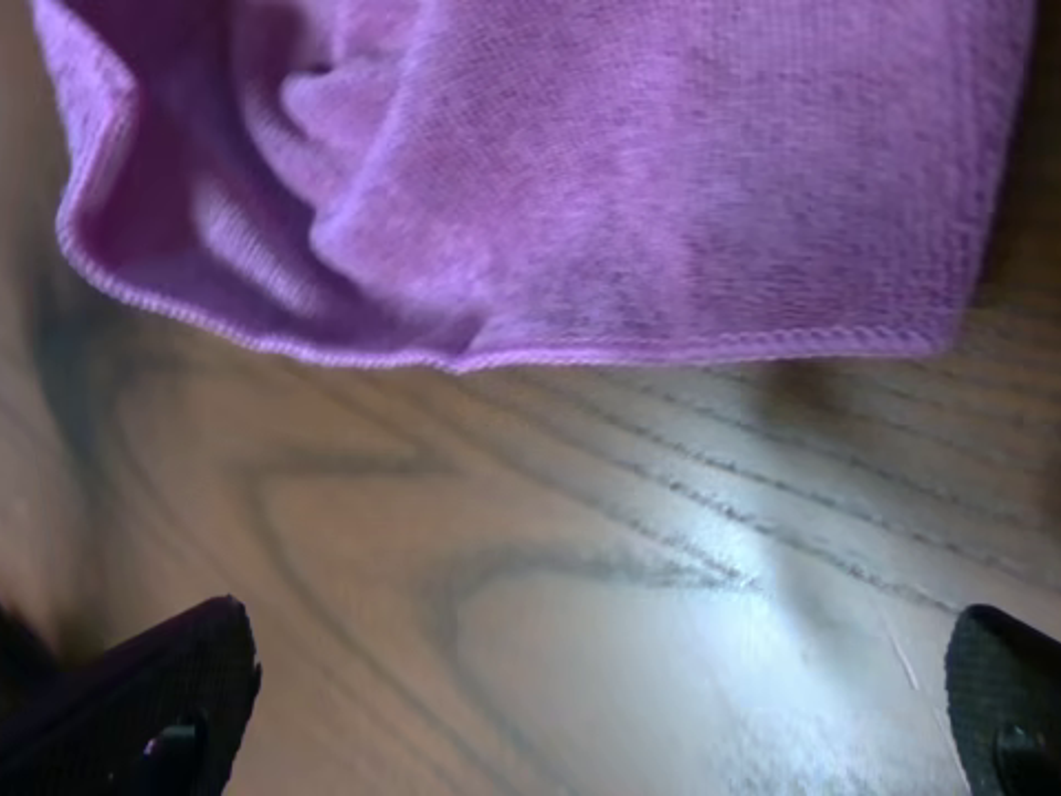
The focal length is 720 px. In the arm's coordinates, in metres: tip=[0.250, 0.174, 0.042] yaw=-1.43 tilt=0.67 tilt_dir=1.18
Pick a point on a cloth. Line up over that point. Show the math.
Cloth: at (454, 184)
Spot straight below the gripper: (755, 547)
Gap right in the picture ≈ -0.065 m
Gap up in the picture ≈ 0.074 m
Picture right, in the arm's axes = (cos(yaw), sin(yaw)) = (cos(-1.43), sin(-1.43)) = (0.140, -0.990)
Picture up, in the arm's axes = (-sin(yaw), cos(yaw)) = (0.990, 0.140)
Move = gap right × picture right + gap up × picture up = -0.065 × (0.140, -0.990) + 0.074 × (0.990, 0.140) = (0.064, 0.075) m
New position = tip + move = (0.250, 0.174) + (0.064, 0.075) = (0.314, 0.249) m
Length of the move = √(0.064² + 0.075²) = 0.099 m
Lined up already (within 0.02 m)? 0.099 ≥ 0.02, so no
